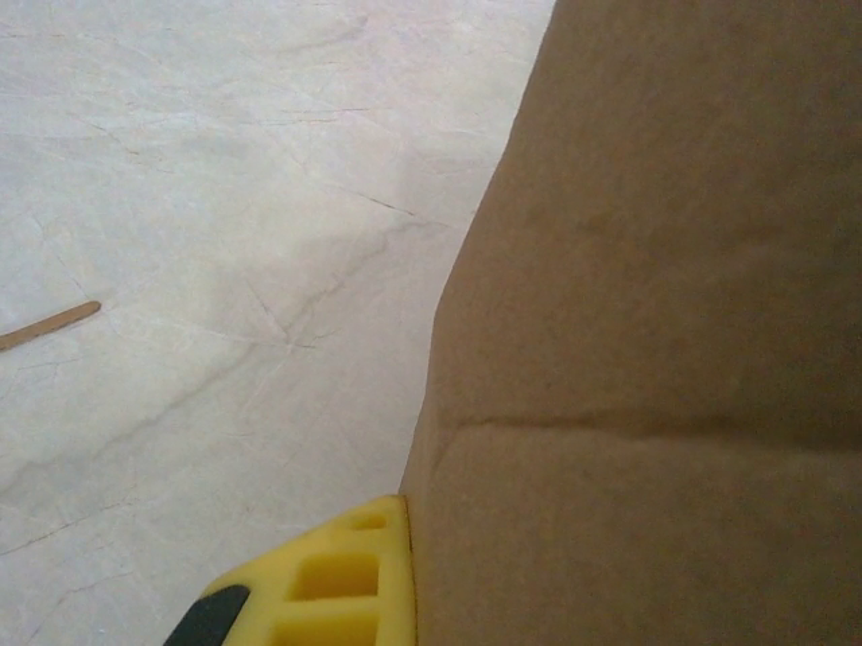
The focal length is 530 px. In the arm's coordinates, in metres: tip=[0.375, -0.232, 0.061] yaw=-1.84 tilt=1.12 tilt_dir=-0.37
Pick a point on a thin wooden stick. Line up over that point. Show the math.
Thin wooden stick: pixel (47, 327)
Spot straight below the gripper: (427, 524)
Error right in the image ≈ -0.099 m
Error up in the image ≈ 0.060 m
Image right, in the arm's axes = (cos(yaw), sin(yaw)) = (cos(-1.84), sin(-1.84)) = (-0.266, -0.964)
Image up, in the arm's axes = (-sin(yaw), cos(yaw)) = (0.964, -0.266)
Move = error right × image right + error up × image up = -0.099 × (-0.266, -0.964) + 0.060 × (0.964, -0.266) = (0.084, 0.079) m
Target = tip + move = (0.375, -0.232) + (0.084, 0.079) = (0.459, -0.153) m
Length of the move = √(0.084² + 0.079²) = 0.115 m
Lined up already (within 0.02 m)? 0.115 ≥ 0.02, so no
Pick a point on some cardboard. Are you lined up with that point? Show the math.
Cardboard: pixel (647, 338)
Spot straight below the gripper: (427, 524)
Error right in the image ≈ 0.009 m
Error up in the image ≈ 0.000 m
Image right, in the arm's axes = (cos(yaw), sin(yaw)) = (cos(-1.84), sin(-1.84)) = (-0.266, -0.964)
Image up, in the arm's axes = (-sin(yaw), cos(yaw)) = (0.964, -0.266)
Move = error right × image right + error up × image up = 0.009 × (-0.266, -0.964) + 0.000 × (0.964, -0.266) = (-0.002, -0.009) m
Target = tip + move = (0.375, -0.232) + (-0.002, -0.009) = (0.373, -0.241) m
Length of the move = √((-0.002)² + (-0.009)²) = 0.009 m
Lined up (within 0.02 m)? 0.009 < 0.02, so yes
